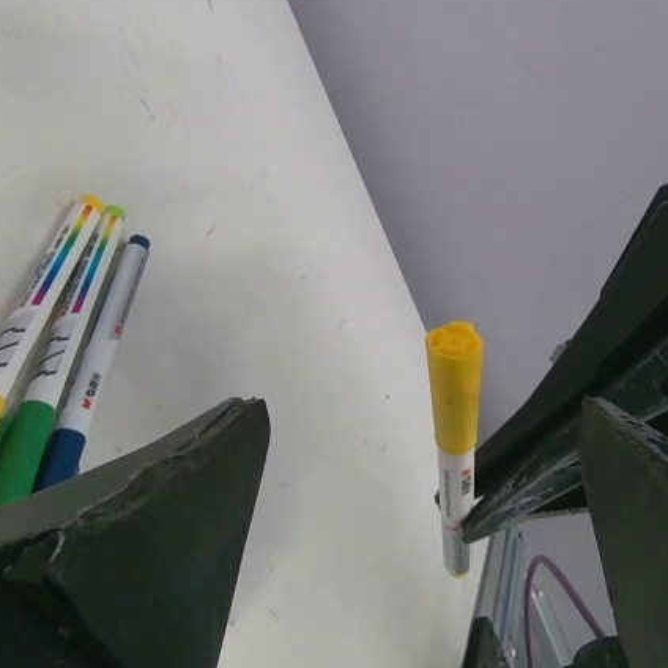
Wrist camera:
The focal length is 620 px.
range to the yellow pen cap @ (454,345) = 0.138 meters.
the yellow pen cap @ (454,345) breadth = 0.011 meters.
